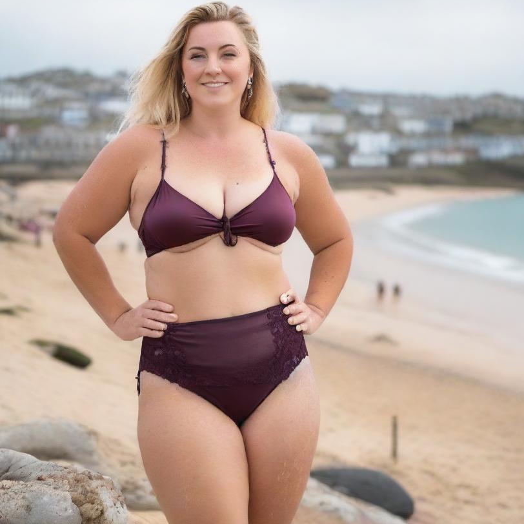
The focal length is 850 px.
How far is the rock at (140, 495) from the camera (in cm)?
513.7
